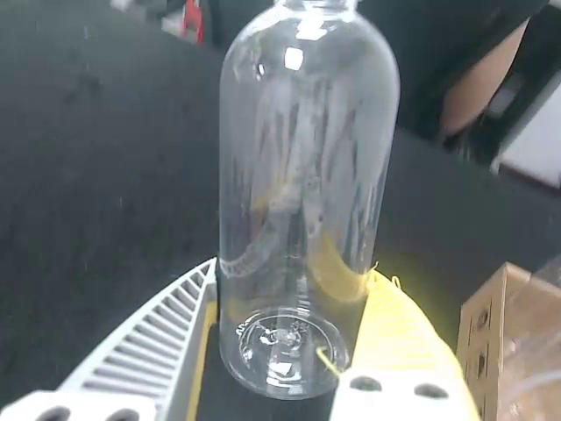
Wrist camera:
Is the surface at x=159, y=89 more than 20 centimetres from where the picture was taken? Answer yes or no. Yes
